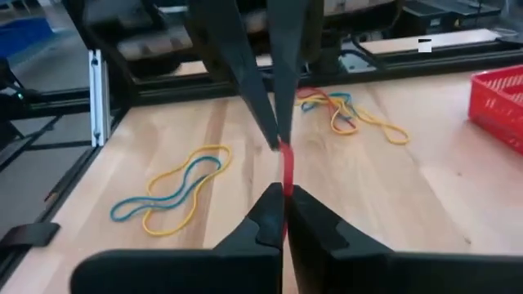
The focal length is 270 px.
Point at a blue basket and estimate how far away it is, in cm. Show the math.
Position in the image: (24, 32)
Edges: (16, 20), (27, 46)
Size in the image = sqrt((27 - 16)**2 + (46 - 20)**2) = 28 px
Actual size ~ 33.2 cm
Depth = focal length * actual size / size in the image = 270 * 33.2 / 28 = 320.1 cm
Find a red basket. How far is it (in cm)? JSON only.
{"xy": [496, 93], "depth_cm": 29.7}
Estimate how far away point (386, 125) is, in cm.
36.3
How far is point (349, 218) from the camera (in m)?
0.259
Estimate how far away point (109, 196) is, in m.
0.319
